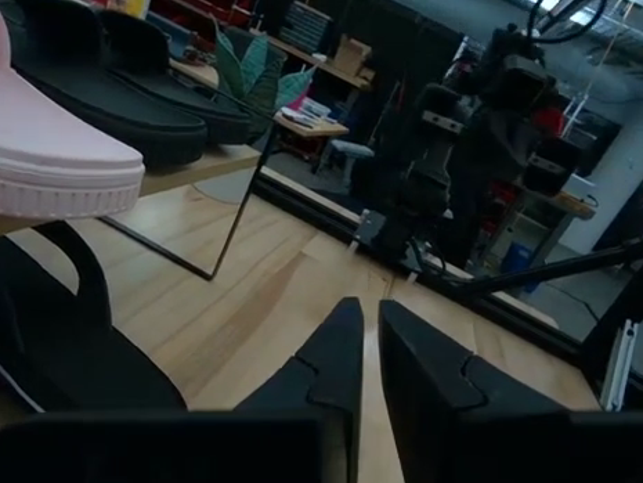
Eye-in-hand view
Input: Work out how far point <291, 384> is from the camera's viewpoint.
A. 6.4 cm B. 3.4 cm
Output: A
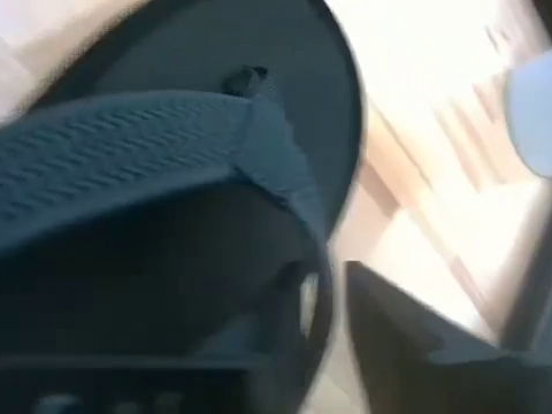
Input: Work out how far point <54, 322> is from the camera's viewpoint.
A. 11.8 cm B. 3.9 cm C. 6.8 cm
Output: A
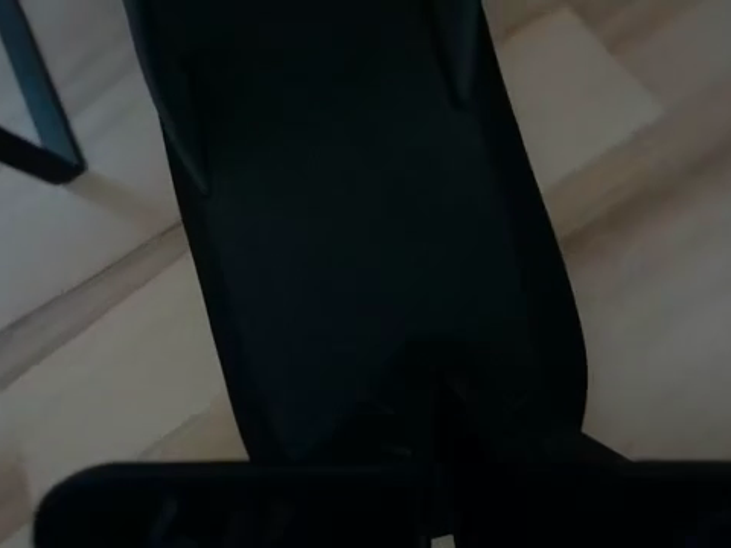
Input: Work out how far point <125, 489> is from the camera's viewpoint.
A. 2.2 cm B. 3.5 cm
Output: B
